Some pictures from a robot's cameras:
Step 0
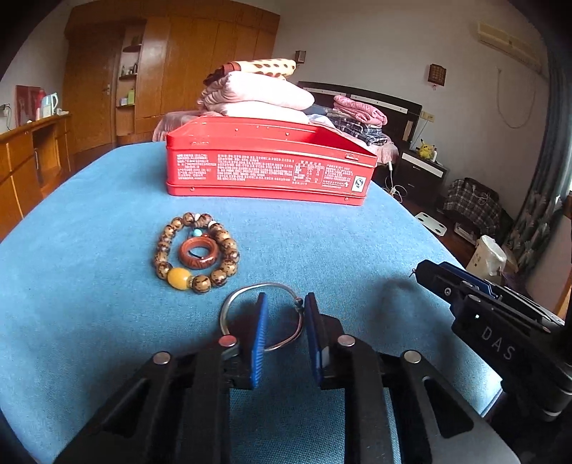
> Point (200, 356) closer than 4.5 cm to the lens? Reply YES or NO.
NO
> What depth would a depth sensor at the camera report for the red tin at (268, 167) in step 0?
approximately 22.1 cm
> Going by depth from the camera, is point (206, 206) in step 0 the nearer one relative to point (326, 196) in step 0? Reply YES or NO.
YES
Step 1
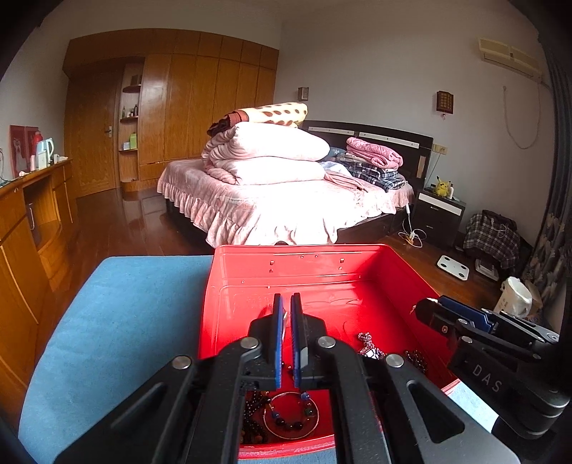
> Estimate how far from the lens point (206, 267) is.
approximately 33.3 cm
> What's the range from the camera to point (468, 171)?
approximately 158.7 cm
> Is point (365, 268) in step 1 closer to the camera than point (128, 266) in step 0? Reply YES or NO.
NO
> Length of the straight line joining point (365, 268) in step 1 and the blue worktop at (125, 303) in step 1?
approximately 35.8 cm
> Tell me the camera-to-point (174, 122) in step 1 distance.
approximately 253.0 cm
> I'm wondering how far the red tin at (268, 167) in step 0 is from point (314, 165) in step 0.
approximately 5.0 cm
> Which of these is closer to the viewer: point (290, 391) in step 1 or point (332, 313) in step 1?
point (290, 391) in step 1
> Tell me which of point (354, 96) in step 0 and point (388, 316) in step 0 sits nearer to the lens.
point (388, 316) in step 0
